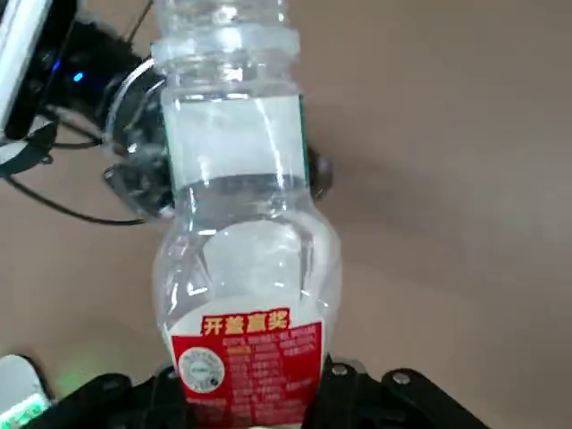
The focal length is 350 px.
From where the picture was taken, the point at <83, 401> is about 9.5cm away.
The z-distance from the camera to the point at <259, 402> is 9.1cm.
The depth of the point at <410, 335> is 54.0cm.
